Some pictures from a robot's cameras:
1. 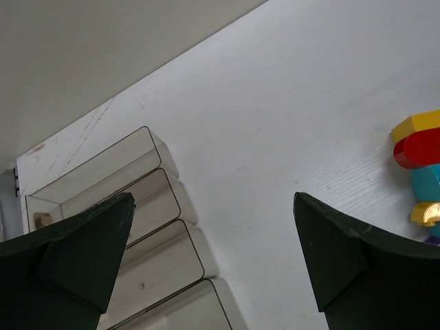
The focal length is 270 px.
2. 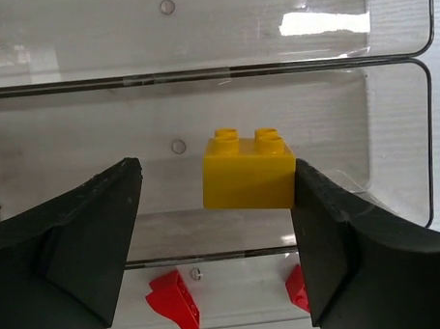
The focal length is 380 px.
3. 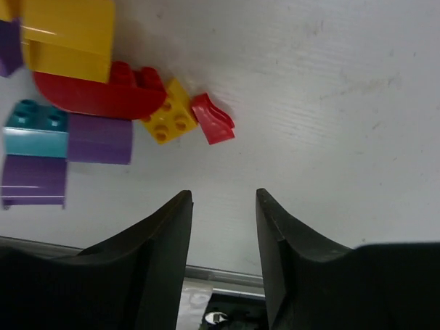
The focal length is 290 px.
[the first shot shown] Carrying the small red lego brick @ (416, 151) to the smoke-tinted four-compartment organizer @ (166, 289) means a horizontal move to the left in the frame.
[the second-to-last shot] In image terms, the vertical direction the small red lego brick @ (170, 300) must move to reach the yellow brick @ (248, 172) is up.
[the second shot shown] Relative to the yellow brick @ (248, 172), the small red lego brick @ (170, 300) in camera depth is farther.
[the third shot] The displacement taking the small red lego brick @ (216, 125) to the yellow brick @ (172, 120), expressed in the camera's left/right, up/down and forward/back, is 3 centimeters to the left, 0 centimeters up and 1 centimeter back.
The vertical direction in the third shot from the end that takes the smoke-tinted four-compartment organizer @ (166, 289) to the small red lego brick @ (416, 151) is up.
